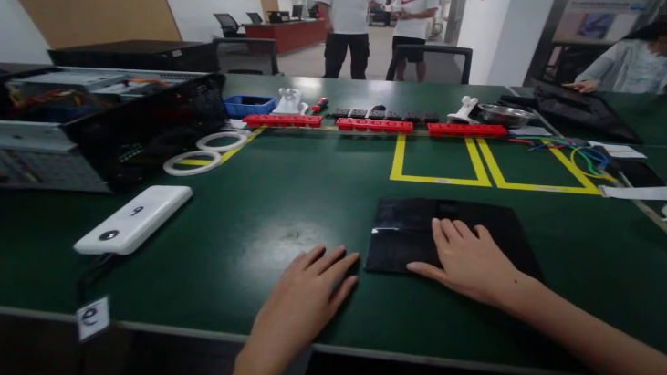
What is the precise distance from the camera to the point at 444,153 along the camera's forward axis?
64.0 centimetres

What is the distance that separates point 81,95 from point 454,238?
0.863m

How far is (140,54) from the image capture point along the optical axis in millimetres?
1111

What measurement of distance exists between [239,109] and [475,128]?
66.2 cm

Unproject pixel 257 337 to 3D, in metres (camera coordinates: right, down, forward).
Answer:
(-0.066, 0.183, 0.340)

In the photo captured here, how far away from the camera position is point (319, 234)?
465 millimetres

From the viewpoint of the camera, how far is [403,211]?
468mm

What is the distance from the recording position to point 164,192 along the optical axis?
0.544 meters

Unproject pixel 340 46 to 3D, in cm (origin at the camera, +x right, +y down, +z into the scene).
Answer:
(5.0, -192.4, 274.5)

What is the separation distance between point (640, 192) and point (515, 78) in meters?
2.510

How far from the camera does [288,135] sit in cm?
75.6

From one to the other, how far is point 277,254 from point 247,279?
48mm

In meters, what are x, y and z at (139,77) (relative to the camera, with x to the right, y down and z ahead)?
(-0.482, -0.370, 0.764)

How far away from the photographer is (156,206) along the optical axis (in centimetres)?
50.7

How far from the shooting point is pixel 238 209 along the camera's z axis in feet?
1.741

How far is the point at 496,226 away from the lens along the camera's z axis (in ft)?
1.383
